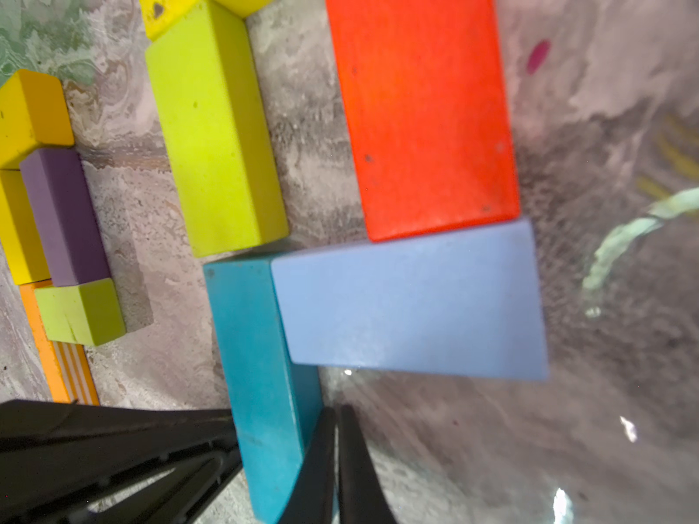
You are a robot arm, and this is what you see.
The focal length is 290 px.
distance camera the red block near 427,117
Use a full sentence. In camera coordinates, the red block near 427,117 has a depth of 5.5cm.
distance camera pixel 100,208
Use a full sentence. In camera coordinates, pixel 100,208 has a depth of 14.0cm.
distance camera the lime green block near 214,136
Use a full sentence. In camera coordinates, the lime green block near 214,136 has a depth of 7.9cm.
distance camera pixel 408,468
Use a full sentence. In camera coordinates, pixel 408,468 has a depth of 9.2cm.
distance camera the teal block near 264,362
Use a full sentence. In camera coordinates, the teal block near 264,362 has a depth of 8.8cm.
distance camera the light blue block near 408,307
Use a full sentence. In camera coordinates, the light blue block near 408,307 has a depth of 6.5cm.
